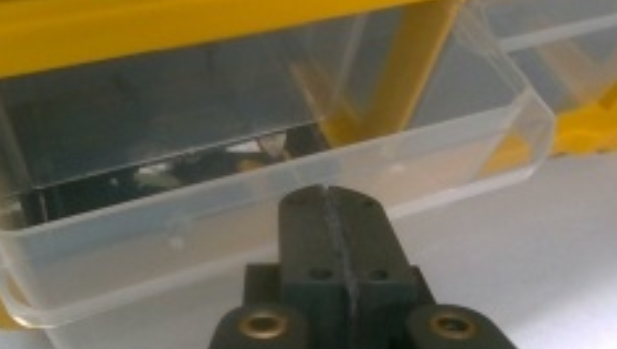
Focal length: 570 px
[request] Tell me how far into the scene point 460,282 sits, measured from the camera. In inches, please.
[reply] Relative to the camera, point 460,282 sits at a depth of 8.6 in.
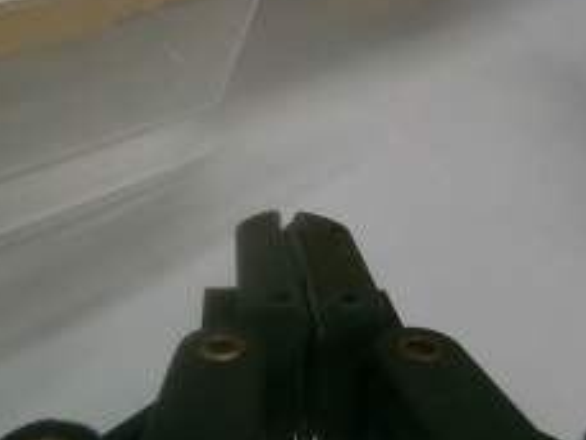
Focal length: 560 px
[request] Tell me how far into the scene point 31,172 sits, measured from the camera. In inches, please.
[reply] Relative to the camera, point 31,172 sits at a depth of 6.9 in.
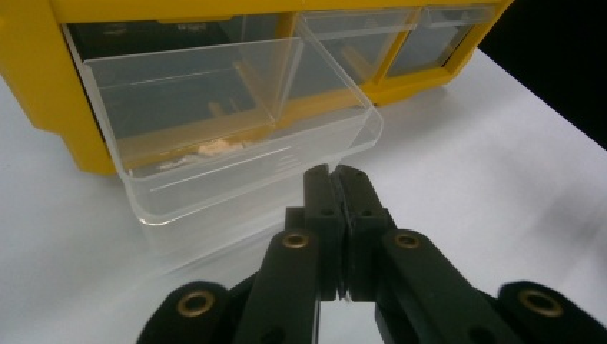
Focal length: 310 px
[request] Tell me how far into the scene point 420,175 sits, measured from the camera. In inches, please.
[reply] Relative to the camera, point 420,175 sits at a depth of 11.3 in.
